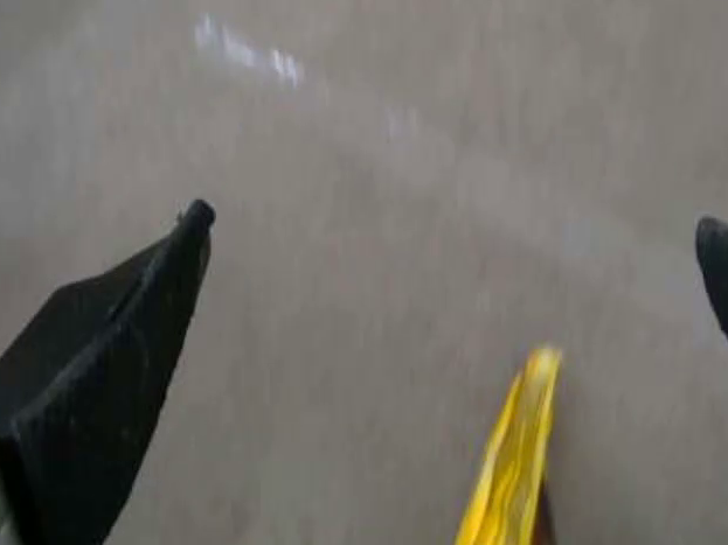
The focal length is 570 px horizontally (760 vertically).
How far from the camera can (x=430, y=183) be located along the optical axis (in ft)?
1.195

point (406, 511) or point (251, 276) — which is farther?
point (251, 276)

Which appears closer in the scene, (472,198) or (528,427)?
(528,427)

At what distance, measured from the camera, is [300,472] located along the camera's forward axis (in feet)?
0.982

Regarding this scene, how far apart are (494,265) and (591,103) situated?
12.0 cm

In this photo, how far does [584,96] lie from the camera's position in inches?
14.90

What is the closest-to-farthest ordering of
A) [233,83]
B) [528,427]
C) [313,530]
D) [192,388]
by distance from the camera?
[528,427] < [313,530] < [192,388] < [233,83]

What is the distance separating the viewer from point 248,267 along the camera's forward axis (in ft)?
1.171

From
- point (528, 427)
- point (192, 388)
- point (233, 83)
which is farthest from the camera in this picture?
point (233, 83)

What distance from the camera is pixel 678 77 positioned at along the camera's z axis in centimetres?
37.4

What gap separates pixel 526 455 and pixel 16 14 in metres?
0.488

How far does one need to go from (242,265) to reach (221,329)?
34mm

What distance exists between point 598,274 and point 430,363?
0.345ft

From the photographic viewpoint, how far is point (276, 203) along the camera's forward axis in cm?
37.5

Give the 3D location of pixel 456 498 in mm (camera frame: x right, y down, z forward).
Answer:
(46, 83, 282)

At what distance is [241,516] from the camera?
0.967 ft

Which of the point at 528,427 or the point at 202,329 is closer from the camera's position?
the point at 528,427

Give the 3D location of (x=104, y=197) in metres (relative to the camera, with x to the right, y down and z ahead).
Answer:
(-0.171, -0.037, 0.397)

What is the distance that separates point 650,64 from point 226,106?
0.300 metres

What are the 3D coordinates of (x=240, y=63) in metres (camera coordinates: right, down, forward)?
(-0.091, -0.117, 0.436)

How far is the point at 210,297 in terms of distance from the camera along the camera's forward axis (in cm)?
35.1

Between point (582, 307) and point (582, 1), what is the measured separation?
0.662ft

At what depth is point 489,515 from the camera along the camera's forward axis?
24.7cm
